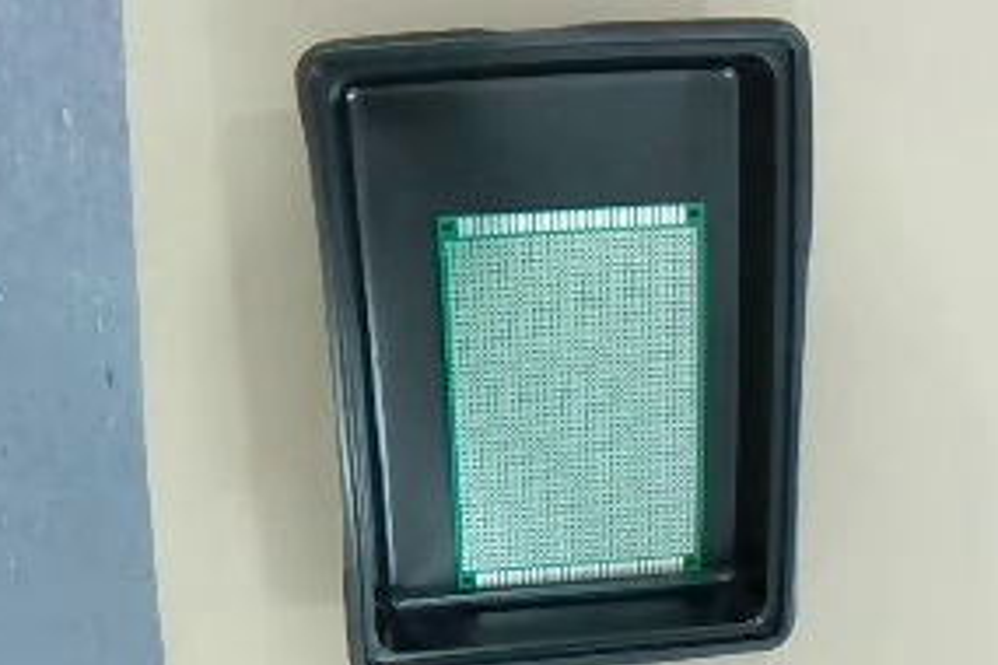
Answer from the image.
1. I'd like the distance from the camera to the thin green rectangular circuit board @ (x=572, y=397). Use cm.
37.9 centimetres
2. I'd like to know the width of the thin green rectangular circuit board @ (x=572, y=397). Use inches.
3.0 inches
